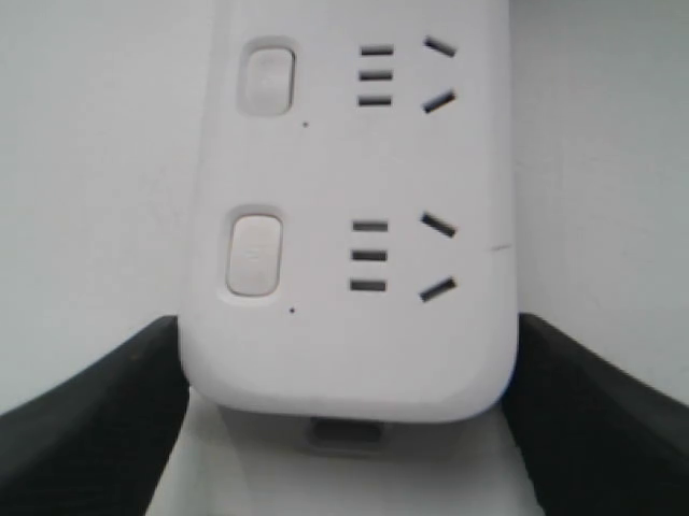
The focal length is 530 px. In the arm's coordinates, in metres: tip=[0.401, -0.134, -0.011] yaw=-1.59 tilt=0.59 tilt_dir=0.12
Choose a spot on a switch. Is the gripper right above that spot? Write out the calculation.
Switch: at (256, 235)
Spot straight below the gripper: (349, 375)
Offset right in the image ≈ -0.019 m
Offset up in the image ≈ 0.029 m
Image right, in the arm's axes = (cos(yaw), sin(yaw)) = (cos(-1.59), sin(-1.59)) = (-0.019, -1.000)
Image up, in the arm's axes = (-sin(yaw), cos(yaw)) = (1.000, -0.019)
Move = offset right · image right + offset up · image up = -0.019 · (-0.019, -1.000) + 0.029 · (1.000, -0.019) = (0.029, 0.018) m
Goal = tip + move = (0.401, -0.134) + (0.029, 0.018) = (0.430, -0.116) m
Length of the move = √(0.029² + 0.018²) = 0.034 m
Lined up (within 0.02 m)? 0.034 ≥ 0.02, so no
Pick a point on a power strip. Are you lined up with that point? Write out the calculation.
Power strip: at (350, 292)
Spot straight below the gripper: (349, 375)
Offset right in the image ≈ 0.002 m
Offset up in the image ≈ 0.016 m
Image right, in the arm's axes = (cos(yaw), sin(yaw)) = (cos(-1.59), sin(-1.59)) = (-0.019, -1.000)
Image up, in the arm's axes = (-sin(yaw), cos(yaw)) = (1.000, -0.019)
Move = offset right · image right + offset up · image up = 0.002 · (-0.019, -1.000) + 0.016 · (1.000, -0.019) = (0.016, -0.002) m
Goal = tip + move = (0.401, -0.134) + (0.016, -0.002) = (0.417, -0.136) m
Length of the move = √(0.016² + (-0.002)²) = 0.016 m
Lined up (within 0.02 m)? 0.016 < 0.02, so yes
